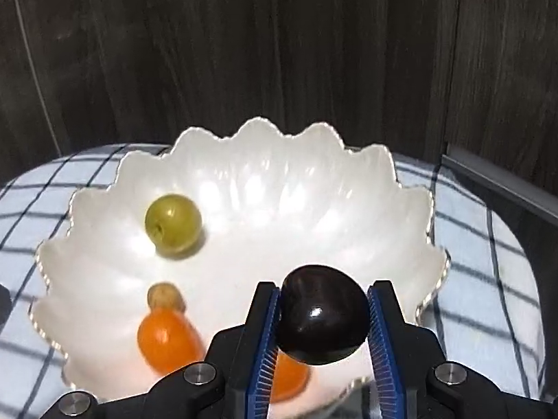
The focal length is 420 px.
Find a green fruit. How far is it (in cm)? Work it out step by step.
Position in the image: (173, 222)
Edges: (158, 197), (189, 249)
Apparent size = √((189 − 158)² + (249 − 197)²) = 61 px
Physical size ≈ 4.8 cm
Depth = focal length × physical size ÷ apparent size = 420 × 4.8 ÷ 61 = 33.0 cm
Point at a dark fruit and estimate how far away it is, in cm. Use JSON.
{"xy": [322, 306], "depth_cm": 10.2}
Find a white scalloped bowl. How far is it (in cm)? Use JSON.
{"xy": [281, 203], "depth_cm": 37.2}
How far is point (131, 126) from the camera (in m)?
0.65
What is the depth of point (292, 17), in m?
0.71
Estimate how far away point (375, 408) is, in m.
0.23
